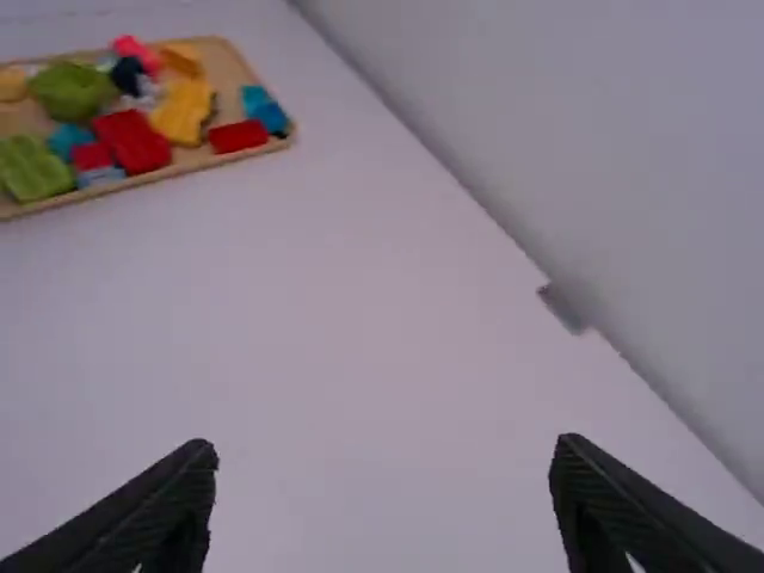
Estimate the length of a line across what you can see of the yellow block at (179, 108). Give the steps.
Real size ≈ 5.7 cm
Endpoints: (161, 102), (206, 117)
Size in the image = √((206 - 161)² + (117 - 102)²) = 47 px
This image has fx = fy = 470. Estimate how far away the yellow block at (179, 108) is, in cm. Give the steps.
Distance = focal length · real size / size in the image = 470 · 5.7 / 47 = 57.0 cm
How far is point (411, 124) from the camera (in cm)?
68.9
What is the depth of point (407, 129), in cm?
66.7
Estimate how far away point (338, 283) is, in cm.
48.8
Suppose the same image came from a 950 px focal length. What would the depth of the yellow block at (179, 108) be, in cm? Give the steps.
Distance = focal length · real size / size in the image = 950 · 5.7 / 47 = 115.2 cm
